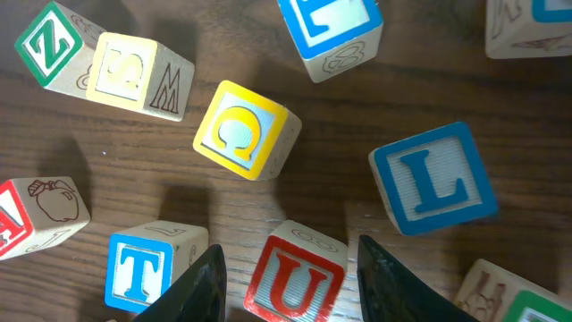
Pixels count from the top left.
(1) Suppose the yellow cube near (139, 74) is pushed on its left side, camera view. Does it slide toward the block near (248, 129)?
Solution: yes
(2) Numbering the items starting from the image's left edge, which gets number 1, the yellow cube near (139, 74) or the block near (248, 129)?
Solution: the yellow cube
